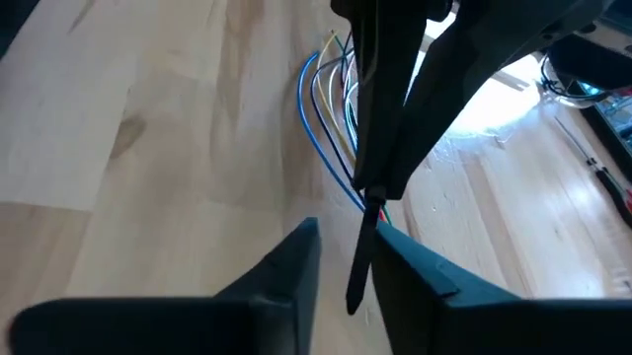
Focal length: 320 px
Between point (365, 51) and point (516, 270), the more distant from the lens is point (516, 270).
Of point (190, 124) and point (54, 129), the lower depth value goes to point (54, 129).
The scene depth at point (576, 188) is 386 mm.
From the lens, point (103, 84) is about 166 mm away.
A straight line from point (516, 270) to point (54, 129) would be 312 mm long.
